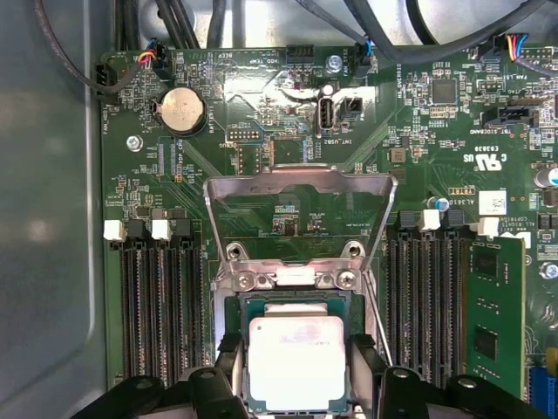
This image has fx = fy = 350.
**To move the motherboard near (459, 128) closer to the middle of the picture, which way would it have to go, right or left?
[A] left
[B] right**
A

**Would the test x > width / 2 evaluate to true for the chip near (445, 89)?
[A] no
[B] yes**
B

